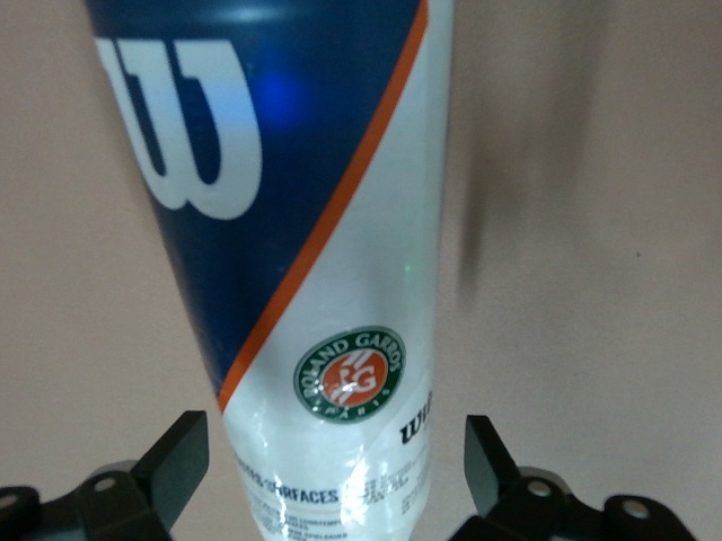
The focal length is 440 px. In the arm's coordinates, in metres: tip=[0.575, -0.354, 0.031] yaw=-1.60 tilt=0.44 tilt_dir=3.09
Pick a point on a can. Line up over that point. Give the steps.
Can: at (284, 121)
Where the gripper would land: (336, 440)
Error right in the image ≈ -0.001 m
Error up in the image ≈ 0.123 m
Image right, in the arm's axes = (cos(yaw), sin(yaw)) = (cos(-1.60), sin(-1.60)) = (-0.029, -1.000)
Image up, in the arm's axes = (-sin(yaw), cos(yaw)) = (1.000, -0.029)
Move = error right × image right + error up × image up = -0.001 × (-0.029, -1.000) + 0.123 × (1.000, -0.029) = (0.123, -0.003) m
Goal = tip + move = (0.575, -0.354) + (0.123, -0.003) = (0.698, -0.357) m
Distance to move = √(0.123² + (-0.003)²) = 0.123 m
Already lined up (within 0.02 m)? 0.123 ≥ 0.02, so no
